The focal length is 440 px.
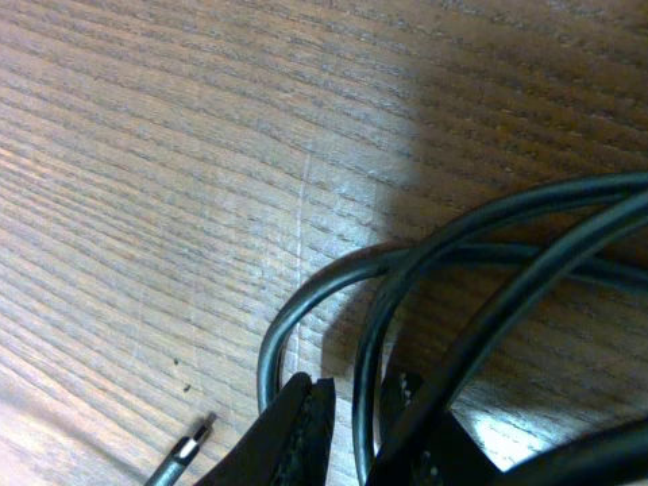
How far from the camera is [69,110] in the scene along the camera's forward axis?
0.11 m

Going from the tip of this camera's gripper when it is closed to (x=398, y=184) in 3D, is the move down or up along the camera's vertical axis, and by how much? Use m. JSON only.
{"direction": "up", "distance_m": 0.045}

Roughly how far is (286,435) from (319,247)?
0.04 meters

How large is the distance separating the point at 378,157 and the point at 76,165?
7.8 centimetres

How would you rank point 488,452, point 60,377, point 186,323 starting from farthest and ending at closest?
point 60,377
point 186,323
point 488,452

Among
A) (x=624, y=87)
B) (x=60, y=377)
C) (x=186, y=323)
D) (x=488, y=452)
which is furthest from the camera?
(x=60, y=377)

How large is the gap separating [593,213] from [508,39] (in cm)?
3.1

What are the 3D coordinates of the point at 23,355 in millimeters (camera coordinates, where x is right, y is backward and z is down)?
(-97, -149, 37)

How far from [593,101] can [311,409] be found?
7.0cm

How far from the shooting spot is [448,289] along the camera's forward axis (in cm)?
8.3

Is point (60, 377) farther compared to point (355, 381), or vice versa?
point (60, 377)

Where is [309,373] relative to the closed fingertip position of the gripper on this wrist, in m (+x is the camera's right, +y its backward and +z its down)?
(-0.010, -0.008, -0.003)

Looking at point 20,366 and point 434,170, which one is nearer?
point 434,170

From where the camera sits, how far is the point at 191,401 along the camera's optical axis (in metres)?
0.12

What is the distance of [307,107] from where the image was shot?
3.28 inches

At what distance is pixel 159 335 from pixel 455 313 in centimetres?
7.9

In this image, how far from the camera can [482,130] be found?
72 mm

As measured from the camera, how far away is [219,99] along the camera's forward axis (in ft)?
0.30

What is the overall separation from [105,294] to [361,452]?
0.08 m

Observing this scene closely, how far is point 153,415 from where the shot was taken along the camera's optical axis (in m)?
0.13

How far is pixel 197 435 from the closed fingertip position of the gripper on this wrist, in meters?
0.06

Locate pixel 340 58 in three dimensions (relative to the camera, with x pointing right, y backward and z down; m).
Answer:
(0.003, -0.078, -0.033)

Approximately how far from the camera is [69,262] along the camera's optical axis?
0.12 meters

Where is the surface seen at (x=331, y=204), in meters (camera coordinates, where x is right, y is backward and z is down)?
(0.002, -0.088, -0.008)

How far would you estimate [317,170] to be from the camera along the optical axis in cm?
8.7

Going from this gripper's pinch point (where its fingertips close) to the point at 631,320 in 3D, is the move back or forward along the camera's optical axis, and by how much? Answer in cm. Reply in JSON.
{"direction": "back", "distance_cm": 2.3}
